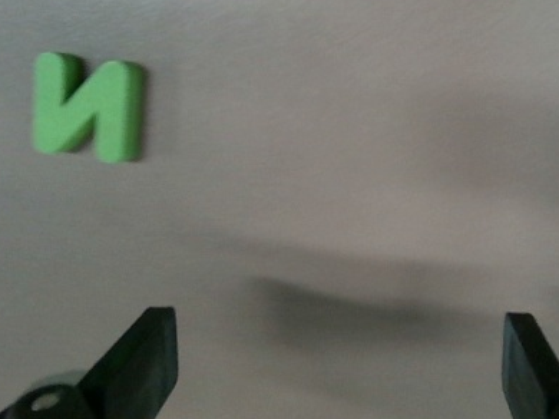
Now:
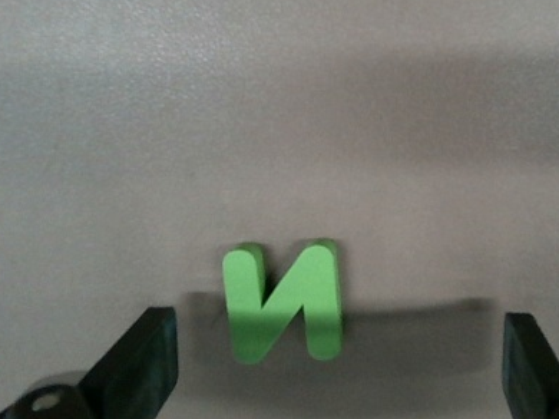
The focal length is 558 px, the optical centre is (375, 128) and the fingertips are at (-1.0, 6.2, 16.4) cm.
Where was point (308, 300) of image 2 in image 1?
[101, 106]
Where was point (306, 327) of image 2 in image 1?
[95, 130]
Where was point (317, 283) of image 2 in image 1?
[109, 92]
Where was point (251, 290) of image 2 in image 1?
[55, 88]
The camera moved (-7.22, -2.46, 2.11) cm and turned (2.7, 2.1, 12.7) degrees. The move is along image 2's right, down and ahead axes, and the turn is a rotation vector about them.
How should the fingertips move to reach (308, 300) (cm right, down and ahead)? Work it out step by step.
In image 1: (101, 106)
Lens distortion: small
With the camera's turn undone = (101, 106) rotated by (-2.7, -2.1, -12.7) degrees = (80, 196)
Parallax in x = 80 - 308 = -228 px
Pixels from centre = 80 - 375 = -295 px
Depth = (focal length × move right - pixels from centre × move ahead) / parallax = (558 × (-7.22) - (-295) × 2.11) / (-228) = (-4028.76 - (-622.45)) / (-228) = -3406.31 / (-228) = 14.9 cm
Right of the camera = (x - centre x) × depth / focal length = (308 - 375) × 14.9 / 558 = -1.8 cm
Down from the camera = (y - centre y) × depth / focal length = (300 - 128) × 14.9 / 558 = 4.6 cm
From the fingertips = (right, down, depth) - fingertips = (-1.8, 4.6, 14.9) - (-1.0, 6.2, 16.4) = (-0.8, -1.6, -1.5) cm
Would the fingertips close on that exact spot? maybe
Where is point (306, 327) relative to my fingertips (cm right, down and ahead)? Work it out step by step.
In image 1: (95, 130)
Lens distortion: small
With the camera's turn undone = (95, 130) rotated by (-2.7, -2.1, -12.7) degrees = (78, 222)
Parallax in x = 78 - 306 = -228 px
Pixels from centre = 78 - 375 = -297 px
Depth = (focal length × move right - pixels from centre × move ahead) / parallax = (558 × (-7.22) - (-297) × 2.11) / (-228) = (-4028.76 - (-626.67)) / (-228) = -3402.09 / (-228) = 14.9 cm
Right of the camera = (x - centre x) × depth / focal length = (306 - 375) × 14.9 / 558 = -1.8 cm
Down from the camera = (y - centre y) × depth / focal length = (327 - 128) × 14.9 / 558 = 5.3 cm
From the fingertips = (right, down, depth) - fingertips = (-1.8, 5.3, 14.9) - (-1.0, 6.2, 16.4) = (-0.8, -0.9, -1.5) cm
Would the fingertips close on that exact spot? maybe
